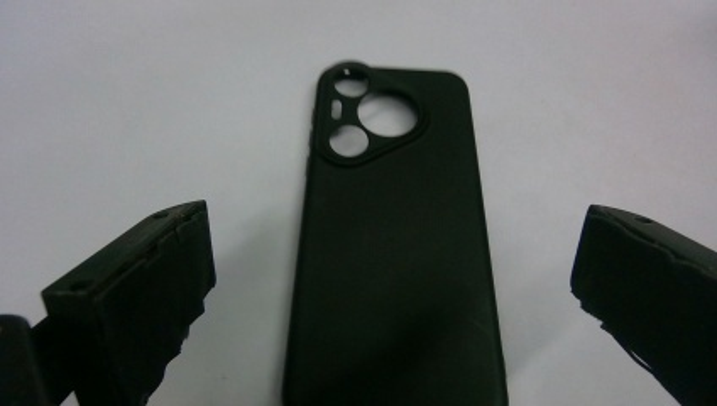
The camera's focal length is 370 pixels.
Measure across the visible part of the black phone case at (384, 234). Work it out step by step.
Real size: about 7.5 cm
Endpoints: (301, 234), (486, 234)
Size in pixels = 486 - 301 = 185 px
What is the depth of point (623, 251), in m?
0.08
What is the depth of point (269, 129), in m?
0.18
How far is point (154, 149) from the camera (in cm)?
17.4
